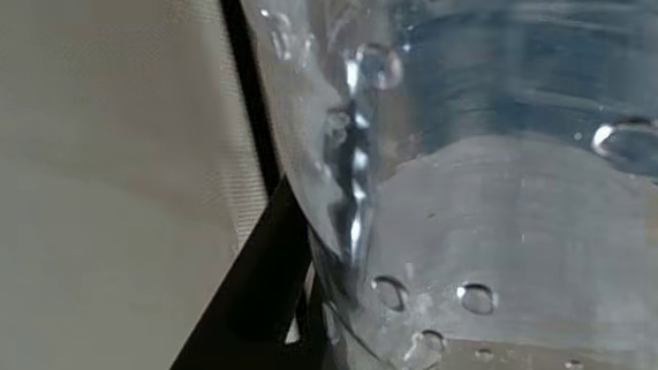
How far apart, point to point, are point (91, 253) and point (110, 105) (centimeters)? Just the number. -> 7.5
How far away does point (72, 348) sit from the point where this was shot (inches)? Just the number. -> 13.6
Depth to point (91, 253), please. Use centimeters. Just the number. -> 29.5
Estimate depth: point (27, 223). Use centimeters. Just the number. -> 30.6
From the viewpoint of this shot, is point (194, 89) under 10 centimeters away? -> No
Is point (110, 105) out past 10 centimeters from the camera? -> Yes
